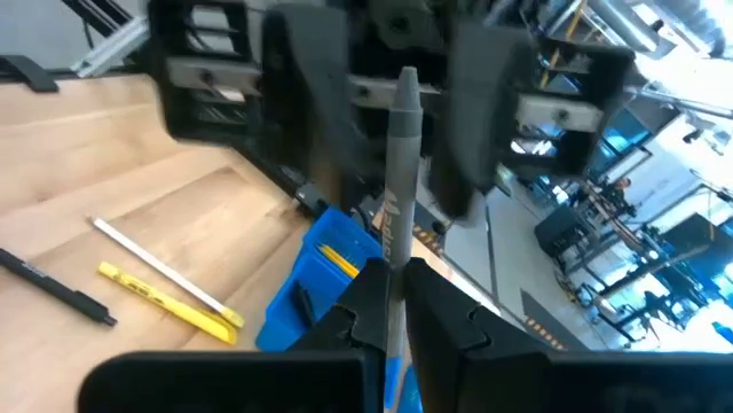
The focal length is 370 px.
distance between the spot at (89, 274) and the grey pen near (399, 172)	34 cm
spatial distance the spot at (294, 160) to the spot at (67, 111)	43 cm
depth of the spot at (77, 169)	38 cm
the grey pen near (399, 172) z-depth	9 cm
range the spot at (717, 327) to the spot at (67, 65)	514 cm
